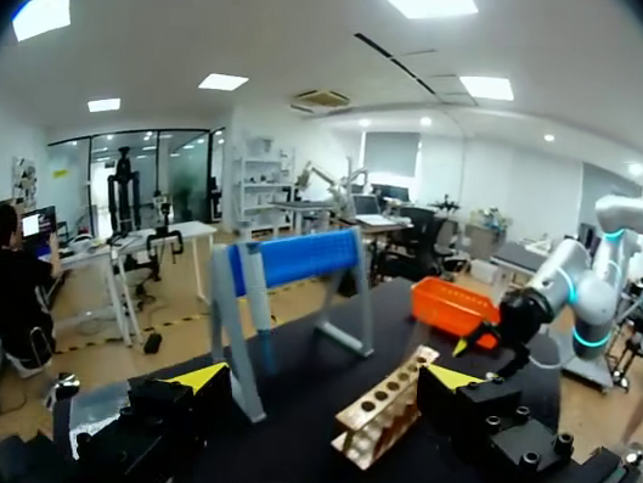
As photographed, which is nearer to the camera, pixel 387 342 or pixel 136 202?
pixel 387 342

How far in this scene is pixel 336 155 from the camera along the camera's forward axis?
6.009 m

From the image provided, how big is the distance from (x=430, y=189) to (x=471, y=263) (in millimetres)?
2319

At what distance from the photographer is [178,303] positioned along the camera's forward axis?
6.844ft

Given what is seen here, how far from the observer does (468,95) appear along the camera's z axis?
2.727m

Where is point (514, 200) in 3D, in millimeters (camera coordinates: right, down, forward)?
(3687, -925, 3925)

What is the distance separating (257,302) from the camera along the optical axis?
320 millimetres

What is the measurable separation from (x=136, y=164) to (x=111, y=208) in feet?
9.252

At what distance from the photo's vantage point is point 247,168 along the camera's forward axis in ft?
14.969

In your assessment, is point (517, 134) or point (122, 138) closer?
point (517, 134)

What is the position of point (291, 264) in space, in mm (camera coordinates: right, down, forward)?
(-47, 35, 395)

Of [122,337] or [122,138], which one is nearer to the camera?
[122,337]

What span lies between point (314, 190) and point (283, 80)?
270.8 cm

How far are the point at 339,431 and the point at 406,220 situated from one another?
8.277 ft

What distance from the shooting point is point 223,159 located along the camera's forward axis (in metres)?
4.716

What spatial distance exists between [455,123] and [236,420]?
5110mm

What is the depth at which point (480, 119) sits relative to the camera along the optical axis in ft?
10.938

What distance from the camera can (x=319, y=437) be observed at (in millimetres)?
312

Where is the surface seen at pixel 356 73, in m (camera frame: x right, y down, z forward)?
(0.445, -2.215, 2.845)

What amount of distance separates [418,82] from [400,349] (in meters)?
3.415

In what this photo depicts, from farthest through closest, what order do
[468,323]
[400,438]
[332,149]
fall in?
[332,149]
[468,323]
[400,438]

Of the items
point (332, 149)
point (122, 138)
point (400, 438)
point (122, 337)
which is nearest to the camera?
point (400, 438)

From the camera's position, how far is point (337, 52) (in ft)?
7.586
